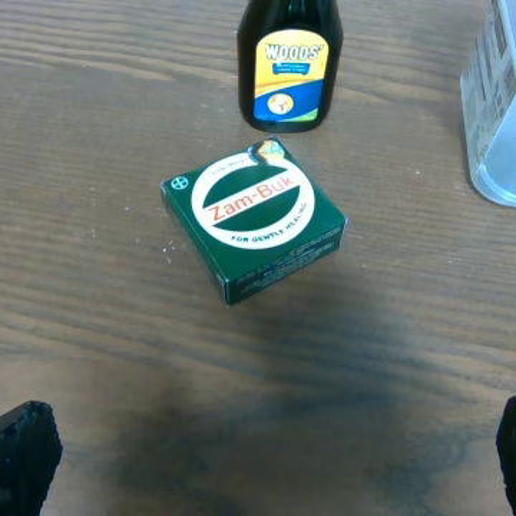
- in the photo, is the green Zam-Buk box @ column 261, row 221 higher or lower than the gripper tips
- Higher.
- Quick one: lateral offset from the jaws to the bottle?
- Right by 0.011 meters.
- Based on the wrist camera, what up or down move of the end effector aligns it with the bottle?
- Up by 0.072 meters.
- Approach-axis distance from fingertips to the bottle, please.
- Approx. 0.173 meters.
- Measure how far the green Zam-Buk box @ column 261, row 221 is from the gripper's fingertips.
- Approx. 0.125 meters.
